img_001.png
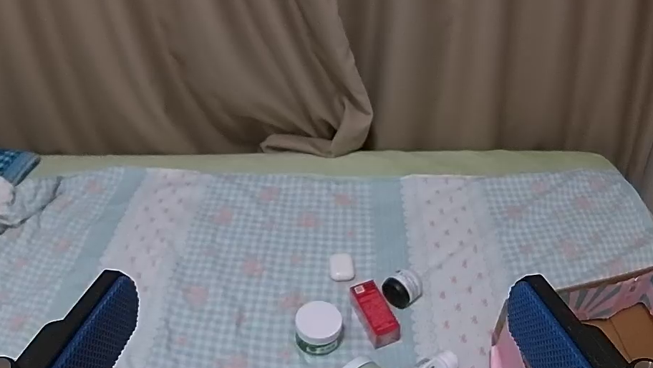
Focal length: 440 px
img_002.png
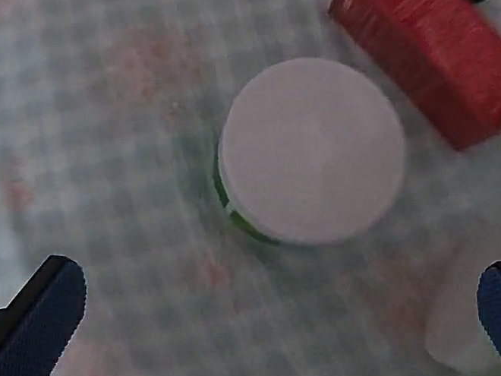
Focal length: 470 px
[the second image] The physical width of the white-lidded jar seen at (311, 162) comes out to 0.07 m.
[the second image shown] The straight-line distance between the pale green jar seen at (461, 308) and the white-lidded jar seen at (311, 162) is 0.10 m.
